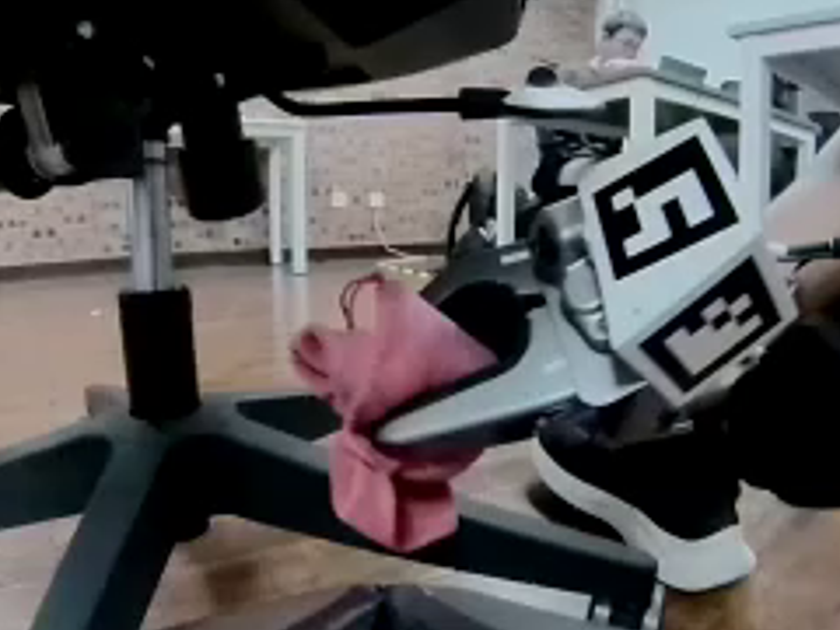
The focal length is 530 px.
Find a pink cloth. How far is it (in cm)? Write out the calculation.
Location: (397, 495)
Opposite edges: (347, 524), (415, 296)
Apparent size = √((415 - 347)² + (524 - 296)²) = 238 px
Physical size ≈ 11.5 cm
Depth = focal length × physical size / apparent size = 530 × 11.5 / 238 = 25.6 cm
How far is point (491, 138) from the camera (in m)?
3.694
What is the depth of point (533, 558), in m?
0.283
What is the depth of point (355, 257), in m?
3.389
